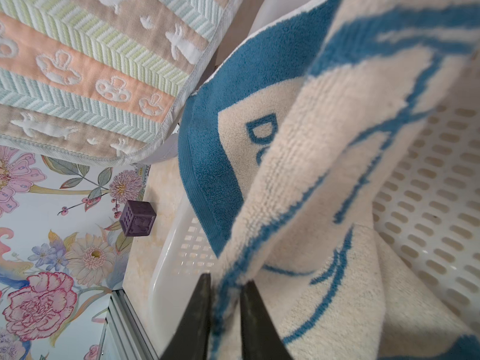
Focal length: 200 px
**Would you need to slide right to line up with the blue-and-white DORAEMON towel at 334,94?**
yes

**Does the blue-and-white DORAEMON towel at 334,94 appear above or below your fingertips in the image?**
above

